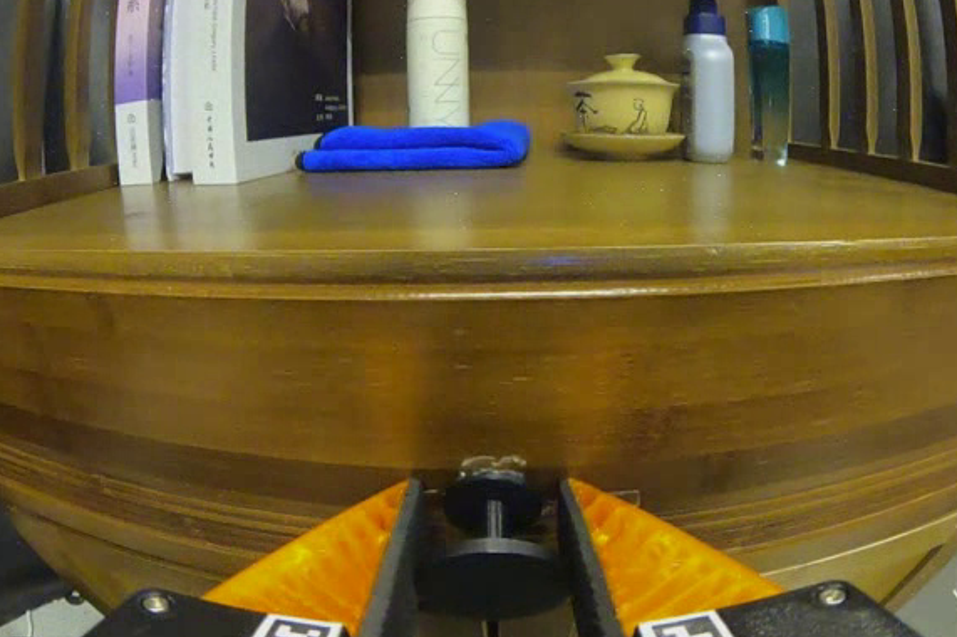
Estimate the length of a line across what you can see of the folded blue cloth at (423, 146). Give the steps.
True size ≈ 14.0 cm
Endpoints: (308, 150), (529, 143)
Apparent size = √((529 - 308)² + (150 - 143)²) = 221 px
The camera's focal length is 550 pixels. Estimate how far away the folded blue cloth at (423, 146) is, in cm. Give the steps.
Distance = focal length × true size / apparent size = 550 × 14.0 / 221 = 34.8 cm
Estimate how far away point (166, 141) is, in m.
0.32
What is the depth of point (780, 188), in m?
0.23
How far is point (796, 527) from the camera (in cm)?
14.0
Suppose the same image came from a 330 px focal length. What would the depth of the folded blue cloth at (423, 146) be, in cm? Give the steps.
Distance = focal length × true size / apparent size = 330 × 14.0 / 221 = 20.9 cm
